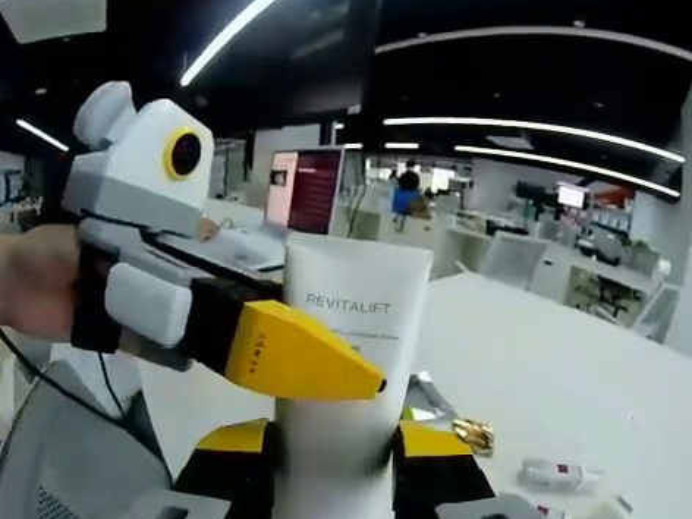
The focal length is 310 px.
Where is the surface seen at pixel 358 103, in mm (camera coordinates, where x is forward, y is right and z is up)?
(513, 24, 284)

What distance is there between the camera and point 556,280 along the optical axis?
6.413 ft

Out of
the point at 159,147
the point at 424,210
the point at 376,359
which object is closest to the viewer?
the point at 376,359

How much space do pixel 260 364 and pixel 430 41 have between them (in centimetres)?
361.8

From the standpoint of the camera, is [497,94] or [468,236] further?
[497,94]

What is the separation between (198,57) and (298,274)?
3.907 meters

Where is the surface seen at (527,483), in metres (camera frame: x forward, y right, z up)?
(0.255, 0.225, -0.265)

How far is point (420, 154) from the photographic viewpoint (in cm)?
566.3

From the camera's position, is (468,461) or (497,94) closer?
(468,461)

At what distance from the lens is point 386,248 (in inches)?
3.65

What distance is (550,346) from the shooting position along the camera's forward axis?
2.017 feet

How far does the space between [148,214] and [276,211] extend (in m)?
0.788

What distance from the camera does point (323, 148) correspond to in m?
0.727

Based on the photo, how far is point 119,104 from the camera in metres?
0.110

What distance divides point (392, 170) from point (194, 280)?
19.596 ft

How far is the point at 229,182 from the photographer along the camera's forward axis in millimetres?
4840

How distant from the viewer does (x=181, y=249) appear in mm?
145

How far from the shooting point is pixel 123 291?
91 millimetres

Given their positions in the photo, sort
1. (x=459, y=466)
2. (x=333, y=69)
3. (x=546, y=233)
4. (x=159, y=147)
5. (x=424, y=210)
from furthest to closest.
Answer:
(x=546, y=233), (x=424, y=210), (x=333, y=69), (x=159, y=147), (x=459, y=466)

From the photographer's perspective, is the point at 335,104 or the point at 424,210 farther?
the point at 424,210

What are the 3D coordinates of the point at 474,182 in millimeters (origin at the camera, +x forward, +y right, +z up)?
(5593, 2505, 1532)

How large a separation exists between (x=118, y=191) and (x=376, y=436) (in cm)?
14.5

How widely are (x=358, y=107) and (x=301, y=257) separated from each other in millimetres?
506
